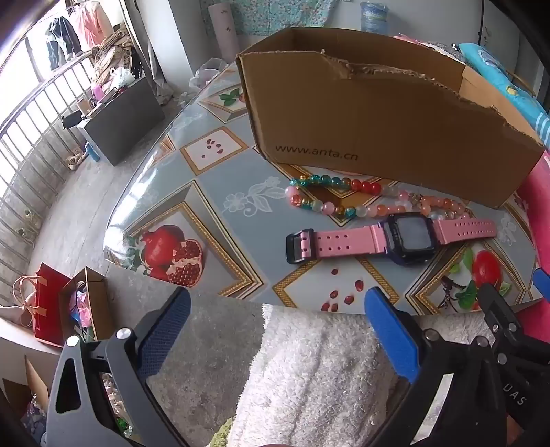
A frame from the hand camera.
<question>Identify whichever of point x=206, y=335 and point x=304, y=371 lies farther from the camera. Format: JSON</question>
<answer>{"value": "point x=206, y=335"}</answer>
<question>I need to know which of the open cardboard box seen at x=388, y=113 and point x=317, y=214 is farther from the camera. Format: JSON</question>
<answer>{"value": "point x=317, y=214"}</answer>
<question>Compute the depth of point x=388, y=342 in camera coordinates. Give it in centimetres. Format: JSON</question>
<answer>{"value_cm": 8.0}</answer>
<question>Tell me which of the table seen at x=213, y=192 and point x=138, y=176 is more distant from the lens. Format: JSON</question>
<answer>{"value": "point x=138, y=176"}</answer>
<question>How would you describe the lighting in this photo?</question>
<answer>The scene is brightly lit, with strong light entering from the upper left.</answer>
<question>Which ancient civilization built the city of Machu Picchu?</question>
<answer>Machu Picchu was built by the Inca civilization.</answer>
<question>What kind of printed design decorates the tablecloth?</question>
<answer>Red fruit and floral motifs.</answer>
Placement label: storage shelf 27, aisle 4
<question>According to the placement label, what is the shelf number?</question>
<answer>The shelf number on the placement label is 27.</answer>
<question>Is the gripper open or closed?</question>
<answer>It is open.</answer>
